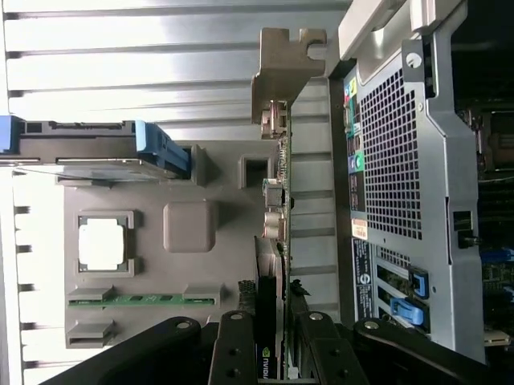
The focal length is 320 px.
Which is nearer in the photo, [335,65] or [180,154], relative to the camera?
[180,154]

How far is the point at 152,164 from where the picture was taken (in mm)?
189

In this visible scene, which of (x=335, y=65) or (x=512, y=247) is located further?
(x=512, y=247)

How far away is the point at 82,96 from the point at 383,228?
0.319 metres

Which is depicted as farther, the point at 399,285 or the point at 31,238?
the point at 31,238

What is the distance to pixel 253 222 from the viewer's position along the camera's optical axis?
12.82 inches

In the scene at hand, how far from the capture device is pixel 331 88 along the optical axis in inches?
12.46

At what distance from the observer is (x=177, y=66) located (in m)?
0.328

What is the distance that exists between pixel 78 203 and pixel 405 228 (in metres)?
0.300

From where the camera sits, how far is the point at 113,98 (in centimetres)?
32.7

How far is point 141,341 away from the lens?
89mm

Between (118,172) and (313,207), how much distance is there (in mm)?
193

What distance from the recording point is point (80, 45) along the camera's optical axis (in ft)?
1.069

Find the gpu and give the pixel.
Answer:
(277,209)

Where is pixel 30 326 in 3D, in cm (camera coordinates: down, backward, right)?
(13.6, -32.5, -23.5)

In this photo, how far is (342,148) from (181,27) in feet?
0.686

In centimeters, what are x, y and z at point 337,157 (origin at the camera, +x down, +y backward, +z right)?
(-3.9, -31.6, 8.1)

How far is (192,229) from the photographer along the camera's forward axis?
183 mm
